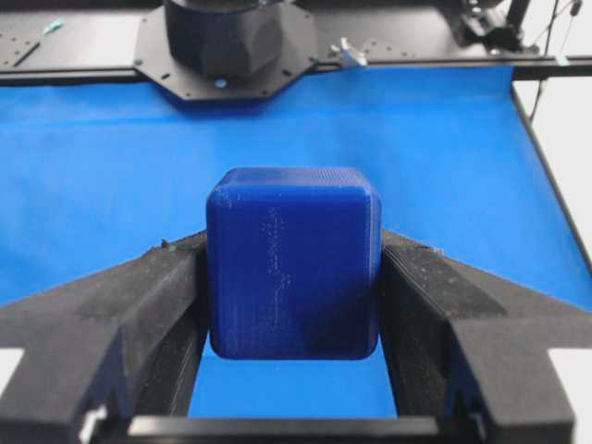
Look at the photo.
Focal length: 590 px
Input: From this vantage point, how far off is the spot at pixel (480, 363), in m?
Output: 0.088 m.
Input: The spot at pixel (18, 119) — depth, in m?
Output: 0.607 m.
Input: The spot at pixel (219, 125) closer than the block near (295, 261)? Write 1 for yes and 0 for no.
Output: 0
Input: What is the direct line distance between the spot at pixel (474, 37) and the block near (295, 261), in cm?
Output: 68.0 cm.
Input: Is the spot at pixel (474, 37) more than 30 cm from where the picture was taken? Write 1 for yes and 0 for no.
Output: 1
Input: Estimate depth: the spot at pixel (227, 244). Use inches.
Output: 4.6 in.
